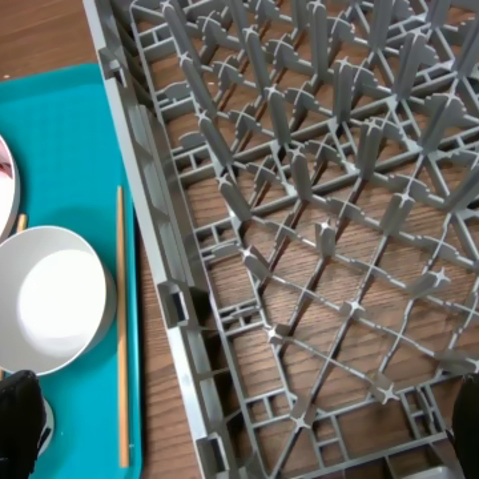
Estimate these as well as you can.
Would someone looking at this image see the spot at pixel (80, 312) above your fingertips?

Yes.

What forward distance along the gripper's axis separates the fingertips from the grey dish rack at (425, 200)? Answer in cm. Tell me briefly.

Around 25.6 cm forward.

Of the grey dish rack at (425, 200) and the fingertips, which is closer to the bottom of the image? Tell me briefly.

The fingertips are nearer the bottom of the image than the grey dish rack at (425, 200).

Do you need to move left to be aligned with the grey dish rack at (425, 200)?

no

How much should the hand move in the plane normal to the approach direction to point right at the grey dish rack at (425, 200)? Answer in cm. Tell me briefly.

The gripper should go 14.2 cm right and 4.5 cm down.

